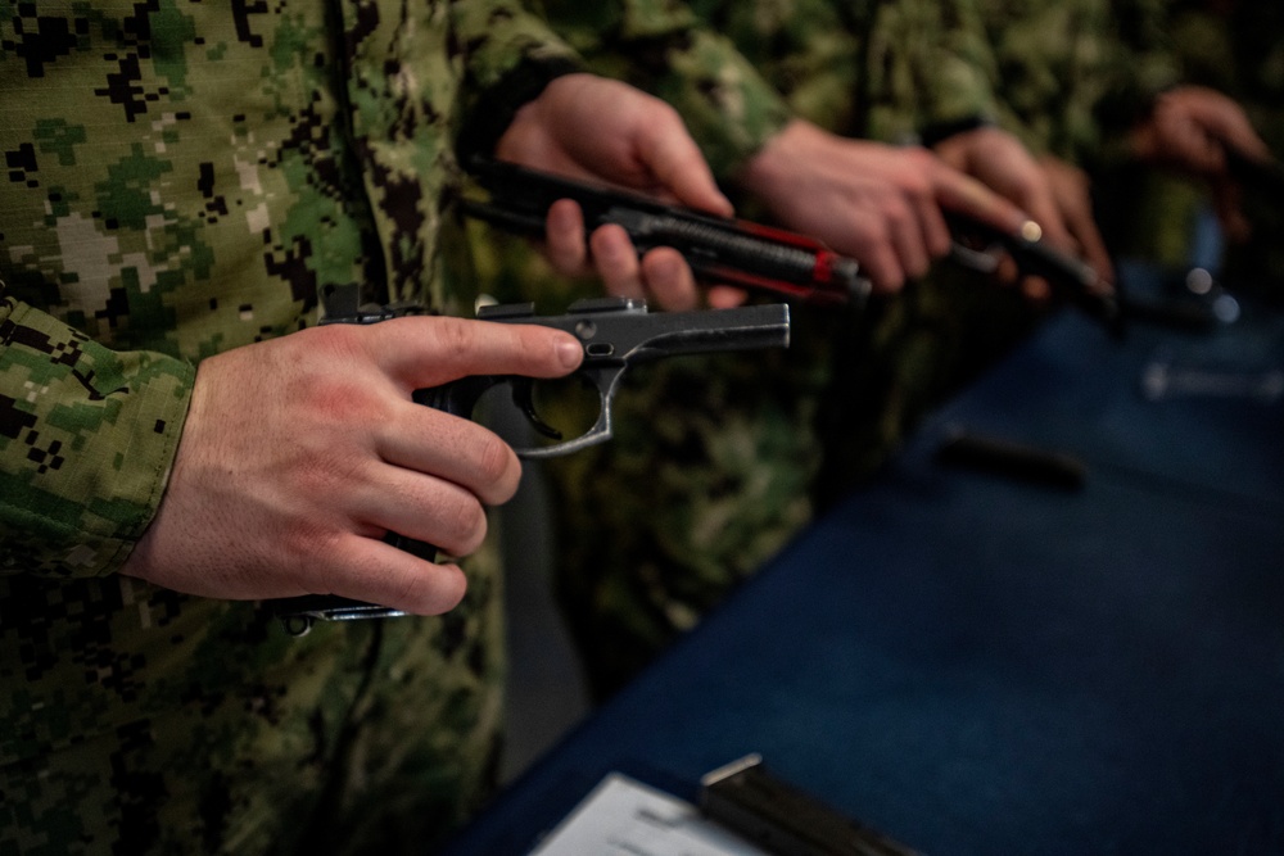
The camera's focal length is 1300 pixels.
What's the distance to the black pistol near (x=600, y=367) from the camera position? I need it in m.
around 0.483 metres
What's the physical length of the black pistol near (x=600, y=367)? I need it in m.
around 0.220 metres
